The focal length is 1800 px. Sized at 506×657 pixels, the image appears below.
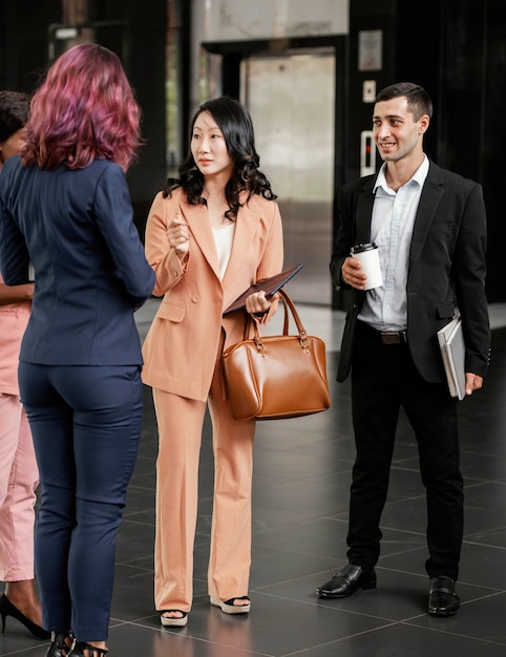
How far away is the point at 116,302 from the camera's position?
499 cm

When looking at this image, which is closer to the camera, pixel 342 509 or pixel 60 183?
pixel 60 183

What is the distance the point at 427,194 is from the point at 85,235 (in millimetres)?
1930

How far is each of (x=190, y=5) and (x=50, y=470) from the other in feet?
52.5

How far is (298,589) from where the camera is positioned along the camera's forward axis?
6.76m

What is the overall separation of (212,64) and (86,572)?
15.9 metres

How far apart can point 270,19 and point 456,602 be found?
14016 millimetres

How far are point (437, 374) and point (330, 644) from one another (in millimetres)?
1097

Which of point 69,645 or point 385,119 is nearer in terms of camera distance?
point 69,645

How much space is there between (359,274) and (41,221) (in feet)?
5.15

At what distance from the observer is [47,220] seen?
4.88 m

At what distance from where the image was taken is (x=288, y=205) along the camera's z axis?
20362mm

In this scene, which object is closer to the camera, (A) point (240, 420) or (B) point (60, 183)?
(B) point (60, 183)

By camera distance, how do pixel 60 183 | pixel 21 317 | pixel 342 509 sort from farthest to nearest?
pixel 342 509 → pixel 21 317 → pixel 60 183

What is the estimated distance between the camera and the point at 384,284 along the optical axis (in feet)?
21.5

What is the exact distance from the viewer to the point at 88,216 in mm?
4845

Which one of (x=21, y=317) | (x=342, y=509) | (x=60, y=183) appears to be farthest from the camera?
(x=342, y=509)

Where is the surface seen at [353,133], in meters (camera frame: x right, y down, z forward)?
(1.05, -2.05, 18.90)

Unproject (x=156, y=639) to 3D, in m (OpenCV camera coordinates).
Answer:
(-0.32, 1.04, 6.00)

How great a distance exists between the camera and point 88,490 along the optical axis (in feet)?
16.6

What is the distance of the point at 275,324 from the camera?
17.8 meters

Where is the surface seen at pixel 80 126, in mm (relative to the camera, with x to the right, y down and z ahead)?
(-463, -541, 4817)

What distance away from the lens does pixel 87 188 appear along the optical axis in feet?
15.8
